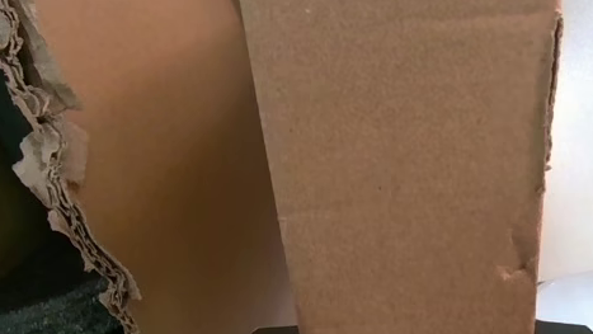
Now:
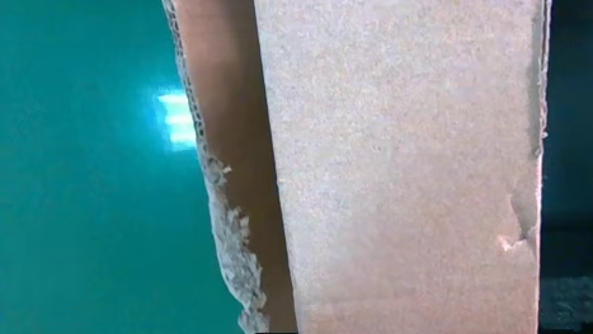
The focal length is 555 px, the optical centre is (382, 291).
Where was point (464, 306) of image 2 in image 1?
moved
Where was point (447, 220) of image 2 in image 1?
moved
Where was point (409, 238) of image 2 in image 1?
moved
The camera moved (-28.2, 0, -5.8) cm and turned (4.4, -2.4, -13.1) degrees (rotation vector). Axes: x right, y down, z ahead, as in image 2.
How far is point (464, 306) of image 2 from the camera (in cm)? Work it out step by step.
In image 1: it moved, so can't triangulate
Estimated depth ≈ 12.5 cm
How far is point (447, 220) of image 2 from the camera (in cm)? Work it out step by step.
In image 1: it moved, so can't triangulate
Estimated depth ≈ 11.8 cm
